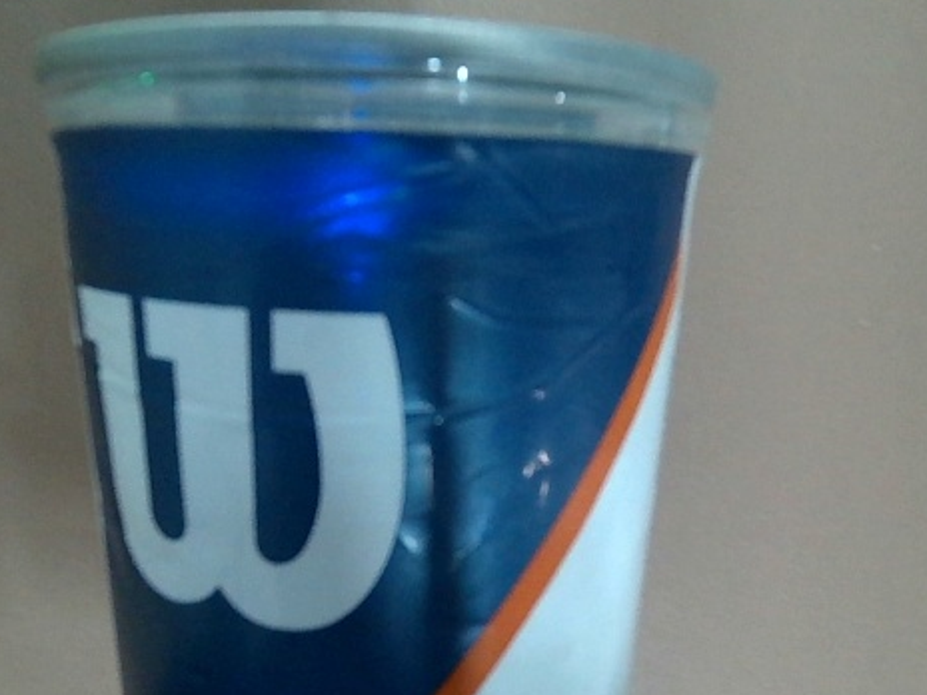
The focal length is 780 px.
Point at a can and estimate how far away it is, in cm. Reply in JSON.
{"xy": [376, 240], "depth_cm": 7.1}
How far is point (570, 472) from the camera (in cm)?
8.5
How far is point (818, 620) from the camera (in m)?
0.23
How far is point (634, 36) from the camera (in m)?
0.19
